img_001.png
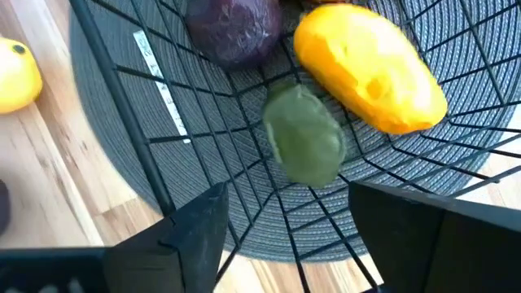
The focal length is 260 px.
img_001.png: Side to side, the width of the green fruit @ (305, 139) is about 46mm.
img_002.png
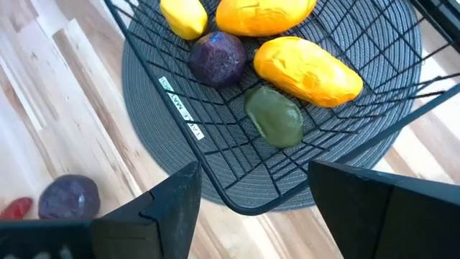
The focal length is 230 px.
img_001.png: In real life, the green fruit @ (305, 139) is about 78mm long.
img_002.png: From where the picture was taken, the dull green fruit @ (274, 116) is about 243mm away.
